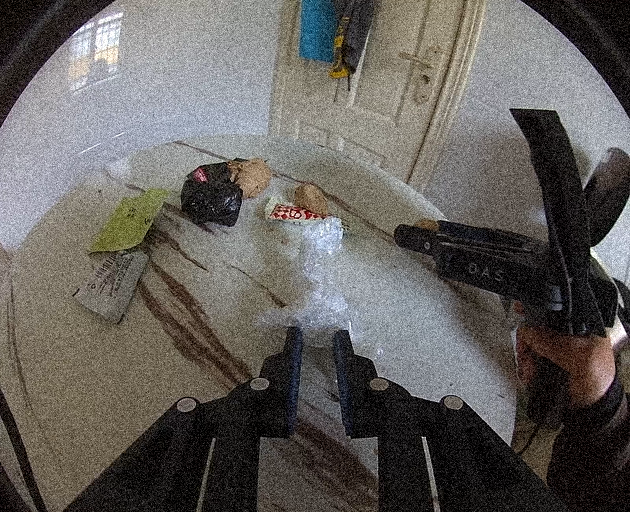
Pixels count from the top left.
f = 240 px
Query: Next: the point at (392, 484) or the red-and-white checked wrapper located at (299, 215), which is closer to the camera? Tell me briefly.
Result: The point at (392, 484), by the look of it.
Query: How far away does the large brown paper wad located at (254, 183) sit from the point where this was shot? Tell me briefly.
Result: About 239 mm.
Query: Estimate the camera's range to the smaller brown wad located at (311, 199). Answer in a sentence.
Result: It's about 225 mm away.
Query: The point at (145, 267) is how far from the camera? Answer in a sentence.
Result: Its depth is about 182 mm.
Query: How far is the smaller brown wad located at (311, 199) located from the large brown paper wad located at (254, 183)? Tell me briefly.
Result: 64 mm or so.
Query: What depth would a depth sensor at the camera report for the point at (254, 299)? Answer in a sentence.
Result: I'd say 172 mm.
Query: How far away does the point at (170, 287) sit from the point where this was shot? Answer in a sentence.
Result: The point at (170, 287) sits about 173 mm away.
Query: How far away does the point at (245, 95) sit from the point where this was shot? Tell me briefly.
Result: About 1081 mm from the camera.
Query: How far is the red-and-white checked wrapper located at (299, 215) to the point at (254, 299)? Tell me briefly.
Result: 95 mm
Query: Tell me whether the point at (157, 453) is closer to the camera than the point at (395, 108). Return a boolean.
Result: true
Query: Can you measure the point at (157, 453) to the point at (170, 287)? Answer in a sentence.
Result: They're about 145 mm apart.
